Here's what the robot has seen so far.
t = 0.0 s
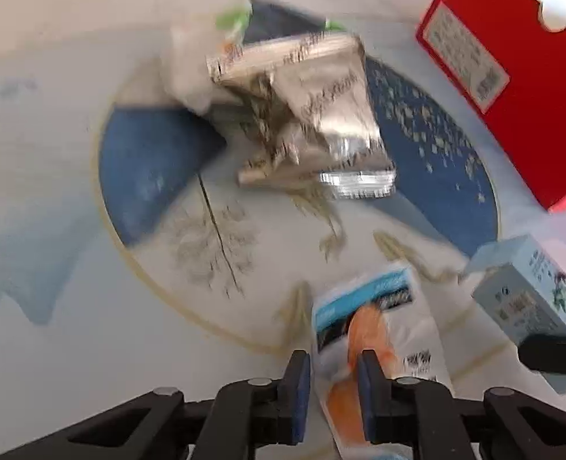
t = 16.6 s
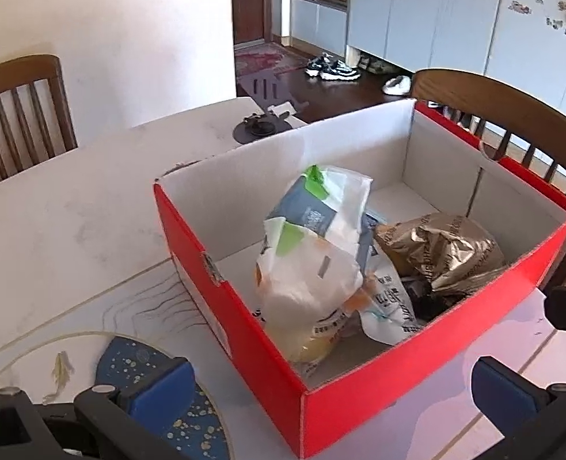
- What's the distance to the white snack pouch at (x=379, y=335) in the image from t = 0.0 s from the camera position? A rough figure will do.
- 147 mm
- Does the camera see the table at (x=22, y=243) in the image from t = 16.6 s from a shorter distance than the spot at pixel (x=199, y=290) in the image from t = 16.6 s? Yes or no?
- no
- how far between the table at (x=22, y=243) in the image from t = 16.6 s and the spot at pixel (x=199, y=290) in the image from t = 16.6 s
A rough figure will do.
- 271 mm
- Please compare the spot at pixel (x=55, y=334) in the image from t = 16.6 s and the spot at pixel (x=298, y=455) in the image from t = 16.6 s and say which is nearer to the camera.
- the spot at pixel (x=298, y=455) in the image from t = 16.6 s
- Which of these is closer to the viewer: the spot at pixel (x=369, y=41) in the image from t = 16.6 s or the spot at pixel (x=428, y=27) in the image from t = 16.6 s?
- the spot at pixel (x=428, y=27) in the image from t = 16.6 s
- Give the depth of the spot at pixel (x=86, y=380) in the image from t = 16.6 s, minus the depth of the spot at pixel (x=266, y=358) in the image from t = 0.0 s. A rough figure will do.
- 138 mm
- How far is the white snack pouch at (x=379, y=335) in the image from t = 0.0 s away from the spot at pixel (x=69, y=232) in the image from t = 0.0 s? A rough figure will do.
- 144 mm
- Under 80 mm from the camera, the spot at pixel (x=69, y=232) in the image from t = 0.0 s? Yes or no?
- no
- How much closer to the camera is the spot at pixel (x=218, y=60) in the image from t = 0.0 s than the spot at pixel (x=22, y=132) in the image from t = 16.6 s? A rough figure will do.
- 830 mm
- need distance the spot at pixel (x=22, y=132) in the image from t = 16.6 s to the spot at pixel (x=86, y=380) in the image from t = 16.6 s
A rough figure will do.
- 1003 mm
